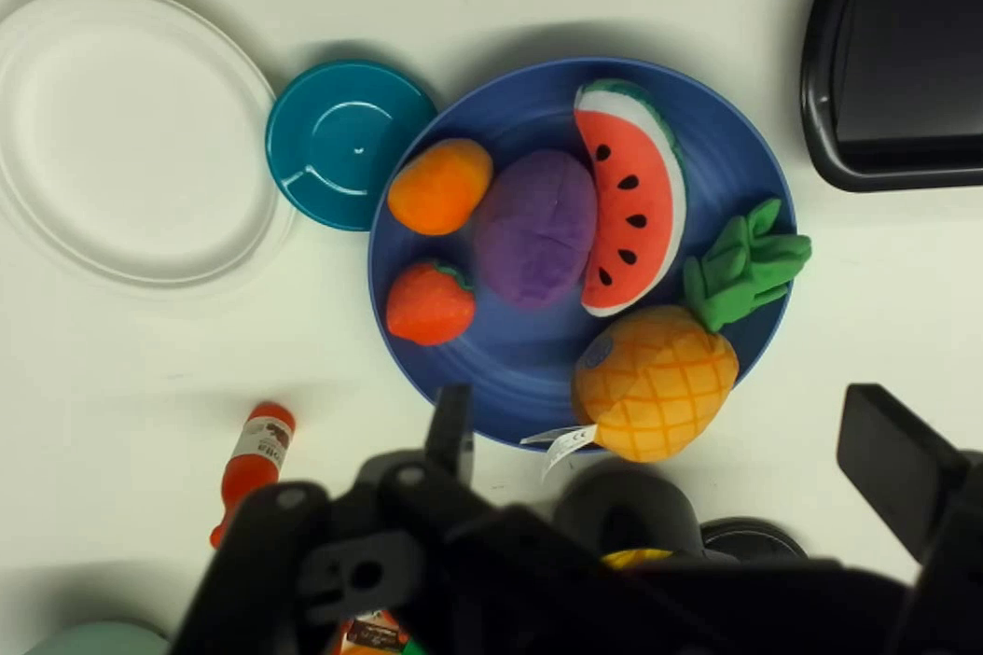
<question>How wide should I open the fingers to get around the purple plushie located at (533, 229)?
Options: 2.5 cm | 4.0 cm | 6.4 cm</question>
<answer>6.4 cm</answer>
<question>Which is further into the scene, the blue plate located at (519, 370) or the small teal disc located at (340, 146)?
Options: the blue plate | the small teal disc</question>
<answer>the blue plate</answer>
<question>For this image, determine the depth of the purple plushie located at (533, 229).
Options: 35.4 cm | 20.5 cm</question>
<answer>35.4 cm</answer>
